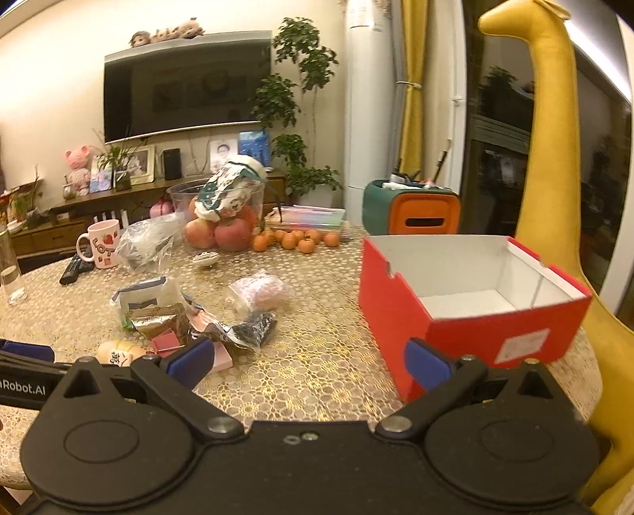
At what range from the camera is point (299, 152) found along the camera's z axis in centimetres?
182.4

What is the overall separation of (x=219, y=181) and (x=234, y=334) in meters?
0.423

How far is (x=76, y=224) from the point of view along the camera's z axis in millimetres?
1488

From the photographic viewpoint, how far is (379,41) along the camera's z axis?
52.91 inches

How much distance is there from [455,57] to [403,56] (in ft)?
1.004

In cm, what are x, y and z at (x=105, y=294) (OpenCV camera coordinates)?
(-39.8, 4.5, 46.7)

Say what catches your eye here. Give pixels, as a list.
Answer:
- yellow giraffe (555, 159)
- glass (10, 273)

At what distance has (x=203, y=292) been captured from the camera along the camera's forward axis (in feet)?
1.586

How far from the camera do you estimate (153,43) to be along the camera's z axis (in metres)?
1.349

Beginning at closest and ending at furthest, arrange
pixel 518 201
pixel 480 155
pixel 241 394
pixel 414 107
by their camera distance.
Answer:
pixel 241 394 → pixel 414 107 → pixel 480 155 → pixel 518 201

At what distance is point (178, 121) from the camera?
166.6 centimetres

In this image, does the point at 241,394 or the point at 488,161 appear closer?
the point at 241,394

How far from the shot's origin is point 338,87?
1694 mm

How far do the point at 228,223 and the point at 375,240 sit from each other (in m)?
0.347

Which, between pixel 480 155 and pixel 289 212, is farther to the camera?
pixel 480 155

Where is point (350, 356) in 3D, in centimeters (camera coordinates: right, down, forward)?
(4.7, 10.4, 34.9)

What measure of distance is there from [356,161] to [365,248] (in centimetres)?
150.4

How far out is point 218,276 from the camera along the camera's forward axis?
0.540 metres
